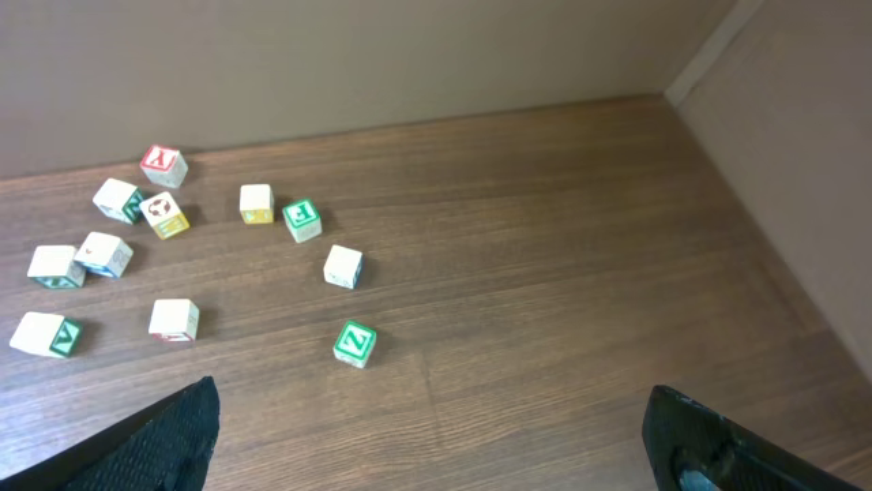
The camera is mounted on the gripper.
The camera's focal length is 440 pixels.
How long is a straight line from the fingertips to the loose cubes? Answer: 12.7 inches
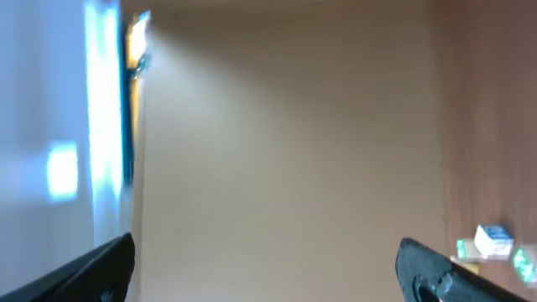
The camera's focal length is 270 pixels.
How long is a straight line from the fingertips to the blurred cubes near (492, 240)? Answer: 17.2 inches
